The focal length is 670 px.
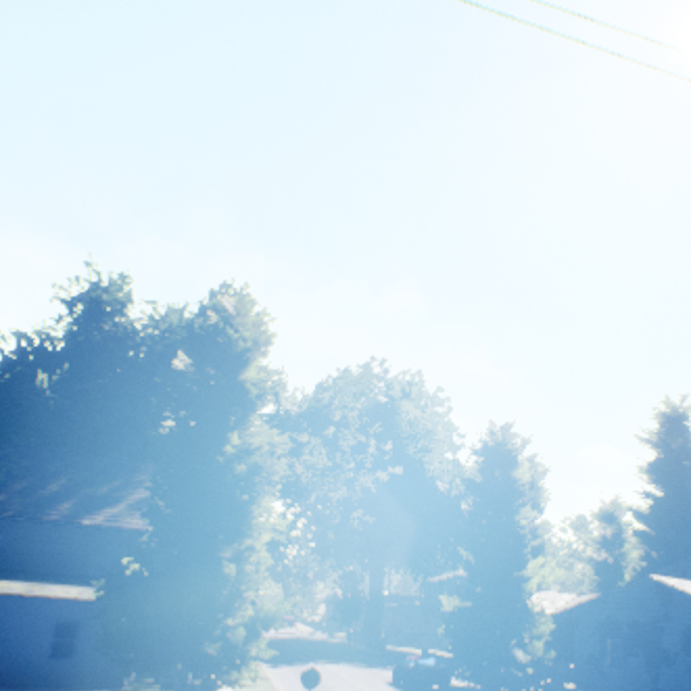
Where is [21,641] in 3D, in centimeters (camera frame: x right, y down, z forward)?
(-1303, 1230, 2779)

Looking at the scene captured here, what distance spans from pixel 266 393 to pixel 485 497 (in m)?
18.3

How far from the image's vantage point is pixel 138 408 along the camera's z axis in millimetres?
47332

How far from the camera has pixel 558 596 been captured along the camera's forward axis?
5485cm

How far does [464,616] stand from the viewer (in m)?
35.4

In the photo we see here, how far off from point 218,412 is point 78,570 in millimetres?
13576

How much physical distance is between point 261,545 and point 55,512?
14066 millimetres

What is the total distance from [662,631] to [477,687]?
1161 centimetres

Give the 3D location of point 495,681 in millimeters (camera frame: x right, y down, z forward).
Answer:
(8491, 19038, 34795)

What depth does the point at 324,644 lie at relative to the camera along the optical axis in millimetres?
67791

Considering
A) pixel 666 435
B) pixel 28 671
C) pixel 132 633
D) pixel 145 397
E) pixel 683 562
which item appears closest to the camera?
pixel 132 633

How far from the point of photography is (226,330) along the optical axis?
28209mm

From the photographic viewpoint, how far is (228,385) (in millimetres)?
27416

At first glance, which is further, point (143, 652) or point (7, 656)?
point (7, 656)

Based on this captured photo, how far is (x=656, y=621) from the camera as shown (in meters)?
29.5

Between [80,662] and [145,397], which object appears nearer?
[80,662]

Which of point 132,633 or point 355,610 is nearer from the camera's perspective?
point 132,633

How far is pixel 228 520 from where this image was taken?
86.0 feet

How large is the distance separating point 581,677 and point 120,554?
2467 cm

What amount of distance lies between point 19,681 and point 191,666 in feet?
30.2

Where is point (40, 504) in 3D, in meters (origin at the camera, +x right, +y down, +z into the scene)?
(-15.10, 8.30, 35.09)

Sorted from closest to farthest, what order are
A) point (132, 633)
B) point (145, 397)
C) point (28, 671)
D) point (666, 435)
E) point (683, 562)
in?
point (132, 633), point (28, 671), point (683, 562), point (145, 397), point (666, 435)

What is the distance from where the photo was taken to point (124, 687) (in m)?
27.8
